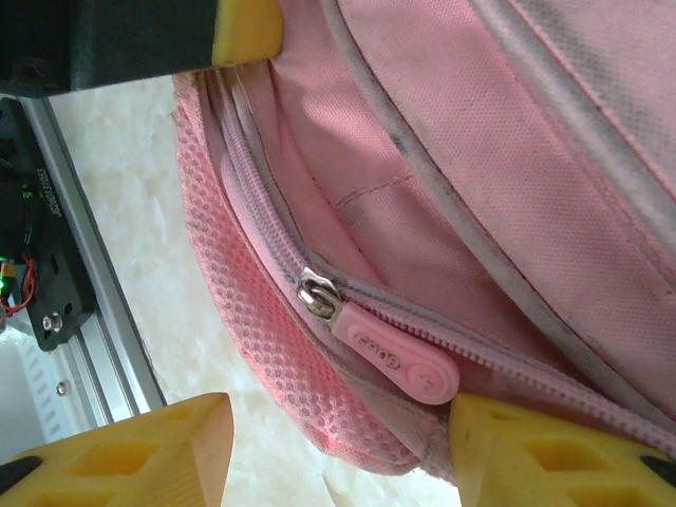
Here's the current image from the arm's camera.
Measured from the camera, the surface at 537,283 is 3 inches away.
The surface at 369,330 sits 3 inches from the camera.
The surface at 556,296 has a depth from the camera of 3 inches.
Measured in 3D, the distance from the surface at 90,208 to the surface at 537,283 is 12 inches.
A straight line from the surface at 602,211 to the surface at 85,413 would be 13 inches long.
